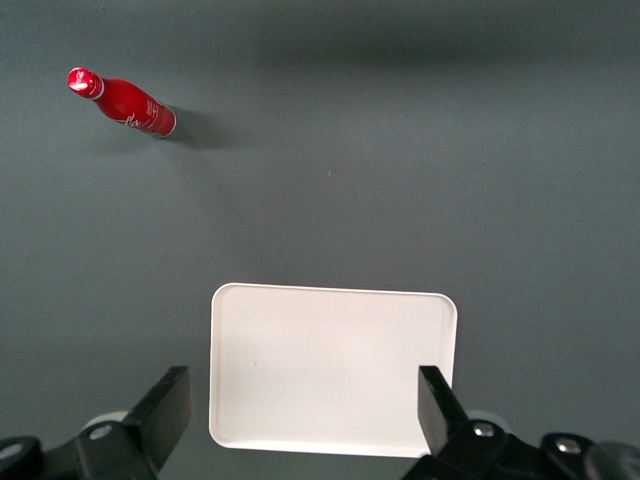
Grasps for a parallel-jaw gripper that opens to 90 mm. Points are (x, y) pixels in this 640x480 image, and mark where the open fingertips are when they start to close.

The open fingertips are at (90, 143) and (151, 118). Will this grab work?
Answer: No

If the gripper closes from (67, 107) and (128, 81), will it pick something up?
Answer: Yes

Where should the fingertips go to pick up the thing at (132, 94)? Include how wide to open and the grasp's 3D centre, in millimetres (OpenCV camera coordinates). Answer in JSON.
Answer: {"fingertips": [[86, 108], [112, 77]], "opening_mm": 46, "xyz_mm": [-251, -165, 426]}

